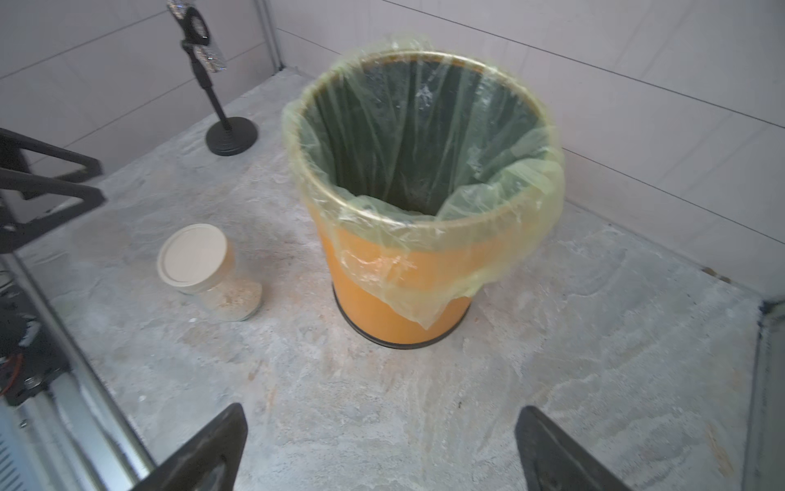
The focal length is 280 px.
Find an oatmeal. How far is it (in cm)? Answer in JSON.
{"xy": [237, 295], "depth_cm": 37.7}
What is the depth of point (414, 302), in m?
0.213
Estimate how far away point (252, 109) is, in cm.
72.7
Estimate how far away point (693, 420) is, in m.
0.360
